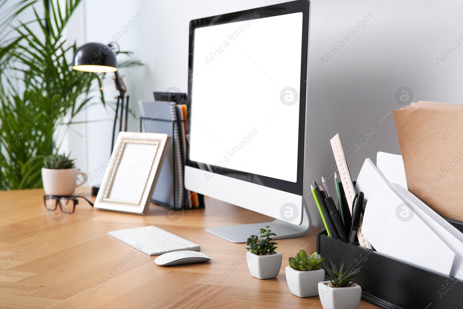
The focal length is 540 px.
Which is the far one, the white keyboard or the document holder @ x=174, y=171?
The document holder
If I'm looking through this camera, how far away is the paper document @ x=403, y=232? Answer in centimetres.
82.3 centimetres
